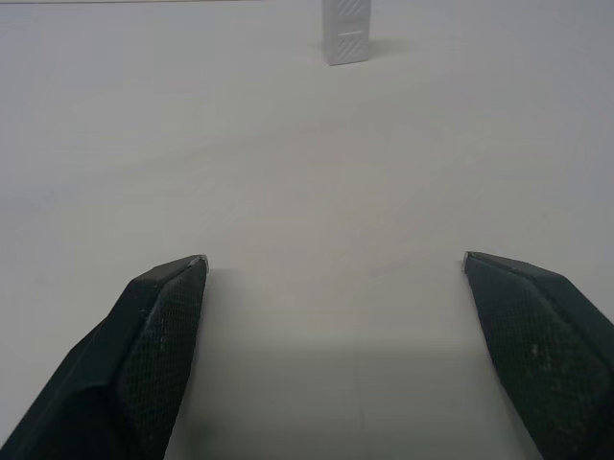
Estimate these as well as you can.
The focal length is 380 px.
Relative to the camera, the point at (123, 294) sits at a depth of 7.1 cm.
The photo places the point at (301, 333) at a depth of 9.3 cm.
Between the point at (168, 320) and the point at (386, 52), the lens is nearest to the point at (168, 320).
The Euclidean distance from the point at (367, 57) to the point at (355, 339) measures 14.6 cm.
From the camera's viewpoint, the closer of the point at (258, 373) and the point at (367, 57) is the point at (258, 373).
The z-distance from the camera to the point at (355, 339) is 9.1 cm.
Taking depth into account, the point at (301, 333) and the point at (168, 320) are 3.3 cm apart.
